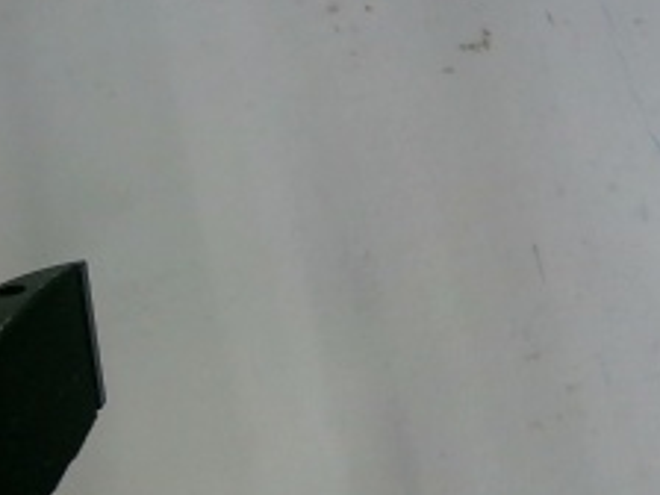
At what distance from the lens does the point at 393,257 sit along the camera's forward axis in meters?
0.27

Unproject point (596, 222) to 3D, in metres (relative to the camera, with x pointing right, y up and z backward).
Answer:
(0.112, 0.011, -0.270)

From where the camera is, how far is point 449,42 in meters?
0.28

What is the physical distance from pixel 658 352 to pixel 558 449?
0.191 feet

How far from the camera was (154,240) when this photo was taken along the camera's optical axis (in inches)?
10.48

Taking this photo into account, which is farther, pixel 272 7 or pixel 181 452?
pixel 272 7

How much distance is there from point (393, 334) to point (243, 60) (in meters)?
0.13

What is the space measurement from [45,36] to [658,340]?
0.951ft

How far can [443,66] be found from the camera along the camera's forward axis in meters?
0.28

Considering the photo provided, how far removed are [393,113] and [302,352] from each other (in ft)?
0.35

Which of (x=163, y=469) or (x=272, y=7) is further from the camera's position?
(x=272, y=7)

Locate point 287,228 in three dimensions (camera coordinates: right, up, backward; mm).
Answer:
(-18, 8, -267)

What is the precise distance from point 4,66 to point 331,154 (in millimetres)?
146

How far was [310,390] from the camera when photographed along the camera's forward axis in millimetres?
261

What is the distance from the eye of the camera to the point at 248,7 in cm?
27.8

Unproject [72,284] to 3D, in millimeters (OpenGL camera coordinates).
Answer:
(-38, -5, -93)

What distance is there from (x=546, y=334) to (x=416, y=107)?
0.359 ft

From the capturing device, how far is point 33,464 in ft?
0.27

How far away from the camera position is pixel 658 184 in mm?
272

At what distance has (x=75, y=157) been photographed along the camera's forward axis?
27.0cm
